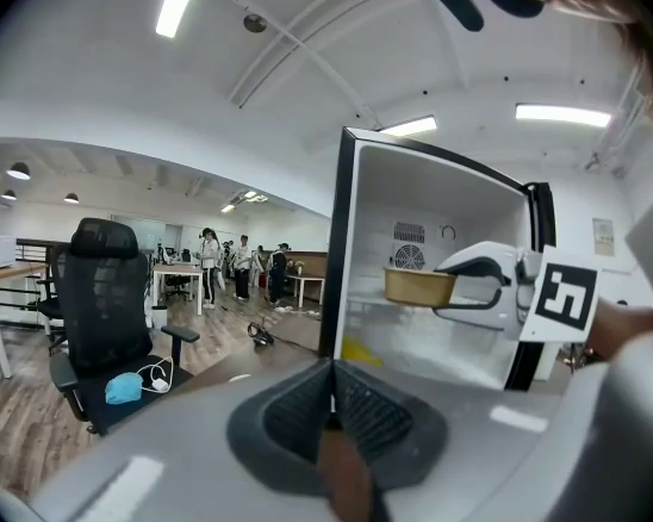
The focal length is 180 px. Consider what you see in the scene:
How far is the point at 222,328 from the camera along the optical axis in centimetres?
218.5

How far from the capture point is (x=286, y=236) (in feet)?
15.549

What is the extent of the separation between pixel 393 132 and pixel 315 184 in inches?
76.30

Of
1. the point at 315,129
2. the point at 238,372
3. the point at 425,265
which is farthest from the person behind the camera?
the point at 315,129

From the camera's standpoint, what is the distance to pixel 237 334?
208.9 cm

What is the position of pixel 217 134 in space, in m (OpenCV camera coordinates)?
(-1.573, -1.862, 2.098)

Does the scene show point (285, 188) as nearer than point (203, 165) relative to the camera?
No

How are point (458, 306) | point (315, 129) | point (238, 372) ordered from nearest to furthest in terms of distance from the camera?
point (458, 306)
point (238, 372)
point (315, 129)

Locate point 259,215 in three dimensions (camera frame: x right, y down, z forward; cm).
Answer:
(-189.1, -130.6, 484.8)

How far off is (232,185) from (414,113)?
2.901 m

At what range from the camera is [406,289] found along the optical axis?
239mm

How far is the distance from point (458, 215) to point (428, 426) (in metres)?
0.526

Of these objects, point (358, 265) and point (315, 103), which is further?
point (315, 103)

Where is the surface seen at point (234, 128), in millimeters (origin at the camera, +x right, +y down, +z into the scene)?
(-1404, -2051, 2252)

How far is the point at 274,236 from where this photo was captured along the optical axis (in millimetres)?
4778

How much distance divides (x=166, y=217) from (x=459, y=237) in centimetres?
541.2

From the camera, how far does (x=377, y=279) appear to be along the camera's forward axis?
1.458ft

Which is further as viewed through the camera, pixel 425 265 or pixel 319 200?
pixel 319 200

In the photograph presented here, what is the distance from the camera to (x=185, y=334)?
686 mm

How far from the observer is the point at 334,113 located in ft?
7.968

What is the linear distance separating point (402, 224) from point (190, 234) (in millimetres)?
5233

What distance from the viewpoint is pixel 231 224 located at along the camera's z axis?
4780 mm

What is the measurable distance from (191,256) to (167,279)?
29.67 inches
